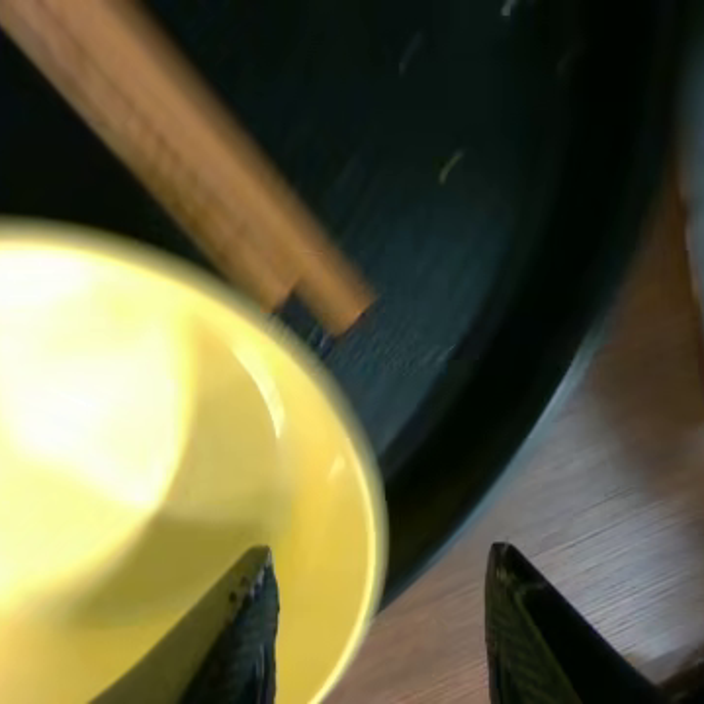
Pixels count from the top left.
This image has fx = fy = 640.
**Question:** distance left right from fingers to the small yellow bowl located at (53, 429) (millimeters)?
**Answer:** Looks like 77 millimeters to the left.

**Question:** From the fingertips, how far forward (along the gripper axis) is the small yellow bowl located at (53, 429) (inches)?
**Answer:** 2 inches in the pointing direction.

